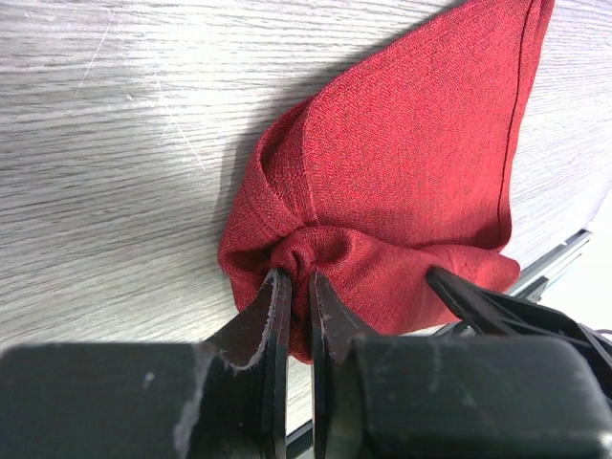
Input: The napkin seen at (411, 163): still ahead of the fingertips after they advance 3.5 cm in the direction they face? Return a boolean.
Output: true
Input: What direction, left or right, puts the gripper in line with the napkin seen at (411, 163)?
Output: right
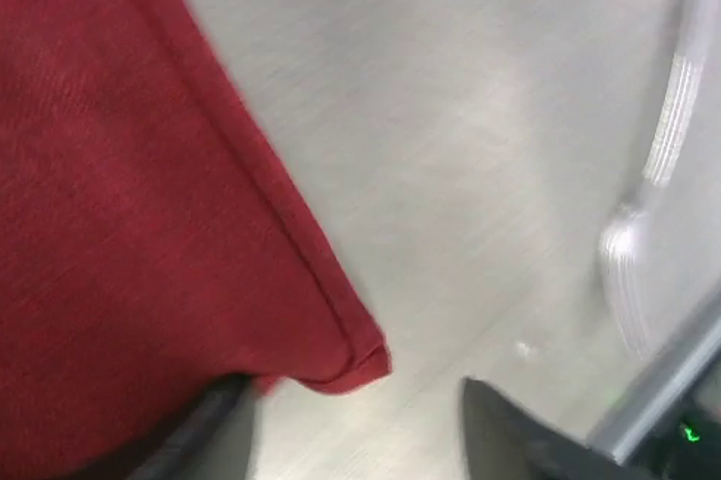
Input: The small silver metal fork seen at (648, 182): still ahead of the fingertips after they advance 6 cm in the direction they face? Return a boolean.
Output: true
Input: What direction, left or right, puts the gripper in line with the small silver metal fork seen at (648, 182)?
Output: right
